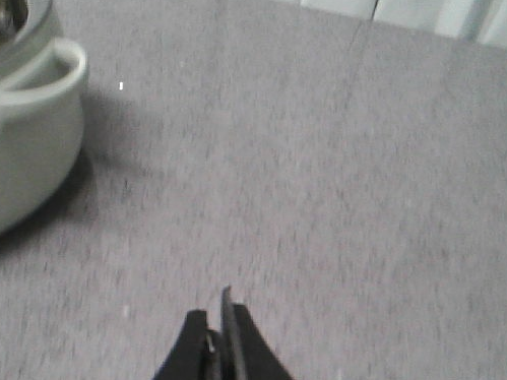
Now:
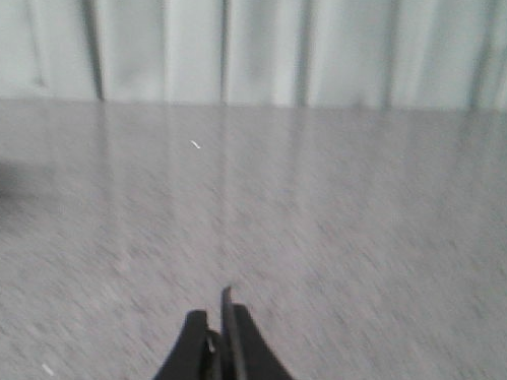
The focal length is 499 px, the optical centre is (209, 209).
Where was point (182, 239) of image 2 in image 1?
[298, 283]
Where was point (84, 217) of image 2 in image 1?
[194, 219]
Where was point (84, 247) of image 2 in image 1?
[192, 274]
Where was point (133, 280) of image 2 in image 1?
hidden
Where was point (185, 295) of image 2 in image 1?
out of view
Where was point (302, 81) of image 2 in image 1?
[479, 2]
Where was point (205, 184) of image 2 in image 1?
[333, 182]
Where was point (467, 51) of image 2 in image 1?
out of view
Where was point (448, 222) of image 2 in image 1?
out of view
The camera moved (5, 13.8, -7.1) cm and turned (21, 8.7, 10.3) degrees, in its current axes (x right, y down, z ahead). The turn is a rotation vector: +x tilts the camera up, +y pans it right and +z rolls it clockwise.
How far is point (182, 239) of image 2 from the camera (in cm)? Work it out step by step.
Match in image 1: (298, 283)
Lens distortion: small
Without the rotation = (298, 283) rotated by (-21, -8.7, -10.3) degrees = (258, 473)
Parallax in y = 473 - 239 = 234 px
Pixels from centre = 473 - 209 = 264 px
Depth = (focal length * move down - pixels from centre * move ahead) / parallax = (499 * 13.8 - 264 * (-7.1)) / 234 = (6886.2 - (-1874.4)) / 234 = 8760.6 / 234 = 37.4 cm
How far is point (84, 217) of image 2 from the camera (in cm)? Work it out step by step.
Match in image 1: (194, 219)
Lens distortion: small
Without the rotation = (194, 219) rotated by (-21, -8.7, -10.3) degrees = (132, 423)
Parallax in y = 423 - 217 = 206 px
Pixels from centre = 423 - 209 = 214 px
Depth = (focal length * move down - pixels from centre * move ahead) / parallax = (499 * 13.8 - 214 * (-7.1)) / 206 = (6886.2 - (-1519.4)) / 206 = 8405.6 / 206 = 40.8 cm
